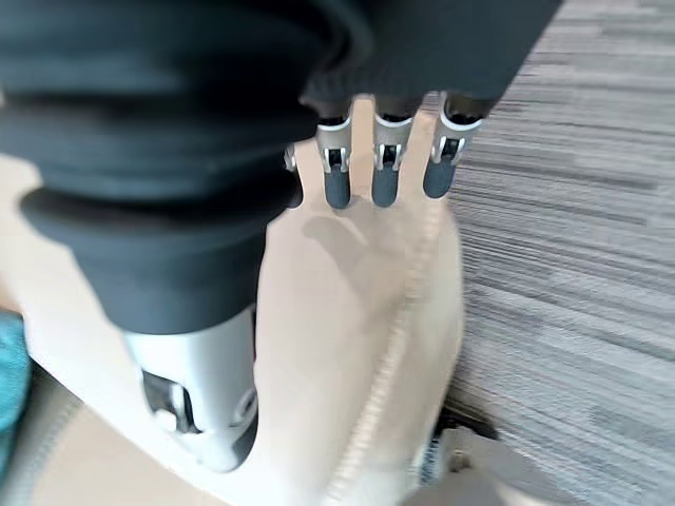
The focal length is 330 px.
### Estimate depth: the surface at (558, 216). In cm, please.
~55.0 cm

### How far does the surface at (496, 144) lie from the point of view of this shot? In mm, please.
~618 mm

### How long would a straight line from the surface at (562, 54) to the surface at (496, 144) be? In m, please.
~0.219 m

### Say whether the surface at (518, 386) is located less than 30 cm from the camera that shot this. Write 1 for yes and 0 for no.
0

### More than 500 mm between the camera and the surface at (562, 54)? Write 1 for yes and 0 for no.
1

